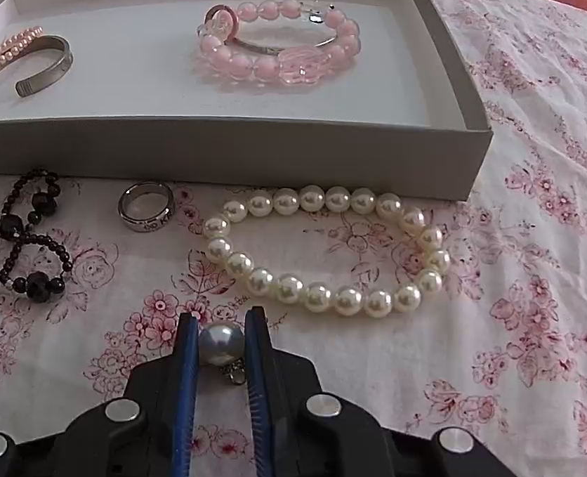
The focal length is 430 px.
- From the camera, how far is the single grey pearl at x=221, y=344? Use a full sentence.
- Measured from the camera, the single grey pearl at x=221, y=344 is 11.8 cm away.
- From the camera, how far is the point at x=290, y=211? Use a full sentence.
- Measured from the camera, the point at x=290, y=211 is 15.4 cm away.
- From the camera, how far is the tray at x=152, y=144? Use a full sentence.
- Measured from the camera, the tray at x=152, y=144 is 14.3 cm away.
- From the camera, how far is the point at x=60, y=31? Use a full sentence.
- Measured from the camera, the point at x=60, y=31 is 25.0 cm away.
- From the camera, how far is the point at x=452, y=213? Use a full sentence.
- Measured from the camera, the point at x=452, y=213 is 15.8 cm away.
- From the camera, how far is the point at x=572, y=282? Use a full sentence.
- Measured from the camera, the point at x=572, y=282 is 14.0 cm away.
